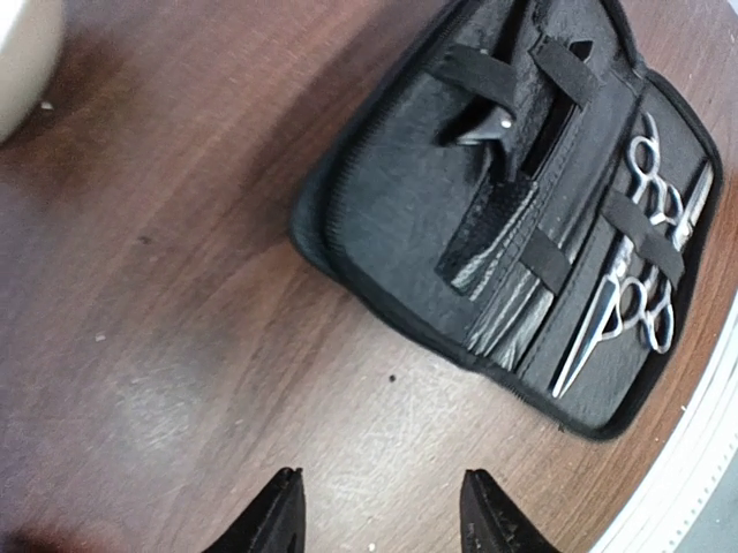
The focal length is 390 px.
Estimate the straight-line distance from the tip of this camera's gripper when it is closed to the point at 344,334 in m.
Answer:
0.075

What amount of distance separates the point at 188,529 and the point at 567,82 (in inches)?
10.79

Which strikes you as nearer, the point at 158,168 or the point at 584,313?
the point at 158,168

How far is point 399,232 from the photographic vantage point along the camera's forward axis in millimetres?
147

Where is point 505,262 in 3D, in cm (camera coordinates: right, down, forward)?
(5.4, -1.1, 15.9)

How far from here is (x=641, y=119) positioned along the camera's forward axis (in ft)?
0.584

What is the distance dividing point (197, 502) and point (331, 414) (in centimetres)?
7.9

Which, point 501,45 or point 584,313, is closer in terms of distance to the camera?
point 501,45

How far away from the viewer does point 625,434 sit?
0.197m

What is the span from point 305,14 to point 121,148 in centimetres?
10.1

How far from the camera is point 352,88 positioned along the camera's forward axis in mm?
152

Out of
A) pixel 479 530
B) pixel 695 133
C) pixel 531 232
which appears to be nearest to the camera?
pixel 479 530

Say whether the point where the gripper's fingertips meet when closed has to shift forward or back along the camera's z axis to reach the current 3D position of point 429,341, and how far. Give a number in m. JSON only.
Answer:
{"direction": "forward", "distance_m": 0.061}

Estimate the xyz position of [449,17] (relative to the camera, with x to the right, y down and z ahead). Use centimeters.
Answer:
(3.1, -11.8, 14.0)

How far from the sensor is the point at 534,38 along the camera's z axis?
140 millimetres

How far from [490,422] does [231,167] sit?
163 millimetres

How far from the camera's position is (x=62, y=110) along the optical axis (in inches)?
4.89

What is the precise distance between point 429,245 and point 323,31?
4.27 inches

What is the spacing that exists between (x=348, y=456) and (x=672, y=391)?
0.218 meters

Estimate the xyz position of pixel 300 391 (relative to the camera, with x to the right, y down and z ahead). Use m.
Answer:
(-0.032, 0.043, 0.155)

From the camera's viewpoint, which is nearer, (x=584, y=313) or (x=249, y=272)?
(x=249, y=272)

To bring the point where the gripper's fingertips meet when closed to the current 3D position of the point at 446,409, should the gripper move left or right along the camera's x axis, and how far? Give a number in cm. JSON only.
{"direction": "right", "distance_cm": 3.0}

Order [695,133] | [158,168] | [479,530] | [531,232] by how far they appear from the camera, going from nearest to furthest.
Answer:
[479,530]
[158,168]
[531,232]
[695,133]

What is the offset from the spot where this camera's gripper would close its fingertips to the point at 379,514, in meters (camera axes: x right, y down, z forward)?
(0.000, 0.056, 0.073)

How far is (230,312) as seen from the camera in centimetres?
14.8

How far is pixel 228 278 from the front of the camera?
14.7cm

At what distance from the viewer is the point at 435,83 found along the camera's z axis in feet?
0.452
